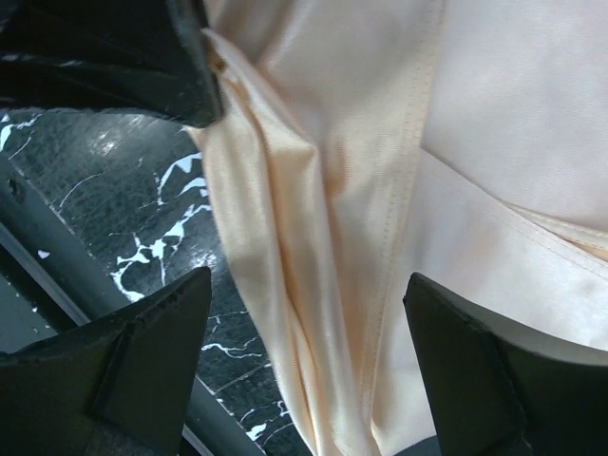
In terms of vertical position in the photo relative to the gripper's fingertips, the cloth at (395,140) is further up.
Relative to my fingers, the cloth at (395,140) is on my right.
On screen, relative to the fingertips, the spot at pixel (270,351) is lower.
